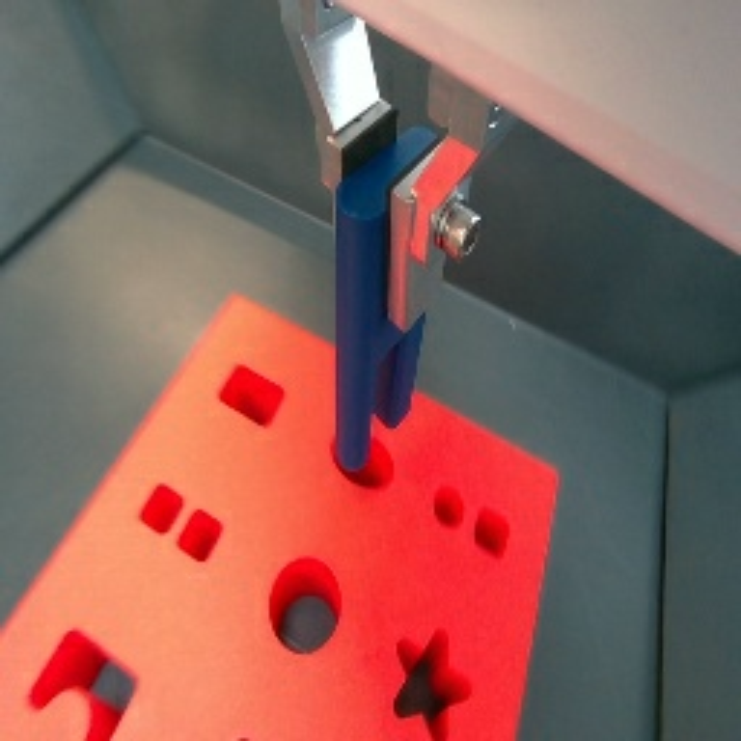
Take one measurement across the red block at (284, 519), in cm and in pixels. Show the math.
Actual size ≈ 25.6 cm
Opposite edges: (79, 519), (551, 519)
Apparent size = 551 − 79 = 472 px
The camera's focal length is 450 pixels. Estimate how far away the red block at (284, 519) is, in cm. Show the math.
Distance = focal length × actual size ÷ apparent size = 450 × 25.6 ÷ 472 = 24.4 cm
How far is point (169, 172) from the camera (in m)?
0.445
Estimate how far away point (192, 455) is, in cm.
25.5
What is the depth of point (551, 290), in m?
0.370
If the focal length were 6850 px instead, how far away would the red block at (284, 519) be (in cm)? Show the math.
Distance = focal length × actual size ÷ apparent size = 6850 × 25.6 ÷ 472 = 371.5 cm
